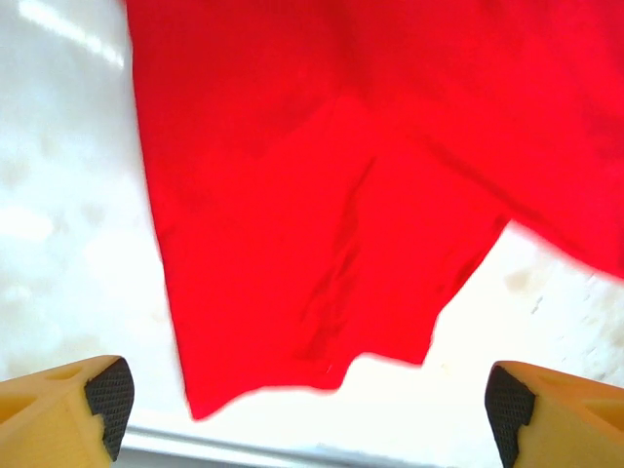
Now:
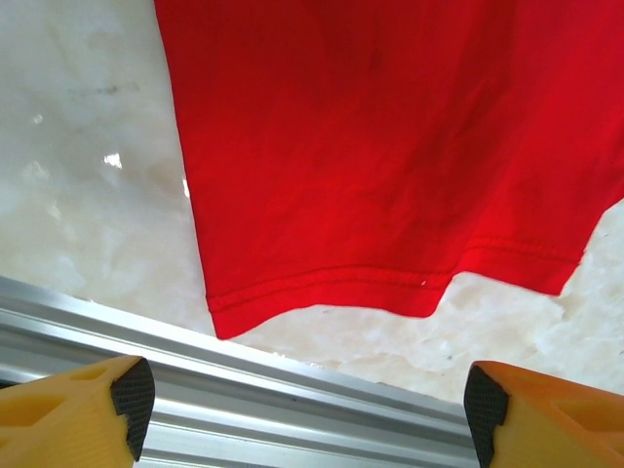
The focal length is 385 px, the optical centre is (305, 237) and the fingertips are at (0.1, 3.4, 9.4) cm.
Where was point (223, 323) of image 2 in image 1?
[198, 404]
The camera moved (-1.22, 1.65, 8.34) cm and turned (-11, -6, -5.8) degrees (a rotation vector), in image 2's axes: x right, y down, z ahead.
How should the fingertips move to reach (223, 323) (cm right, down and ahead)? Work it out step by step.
Match in image 1: (198, 404)
Lens distortion: too large to triangulate
Depth by eye ≈ 14.3 cm
Right of the camera = (x - centre x) · depth / focal length = (223 - 305) · 14.3 / 385 = -3.0 cm
Down from the camera = (y - centre y) · depth / focal length = (323 - 237) · 14.3 / 385 = 3.2 cm
Offset = (right, down, depth) - fingertips = (-3.0, 3.2, 14.3) - (0.1, 3.4, 9.4) = (-3.1, -0.2, 4.9) cm
Is that point where the fingertips would close? no
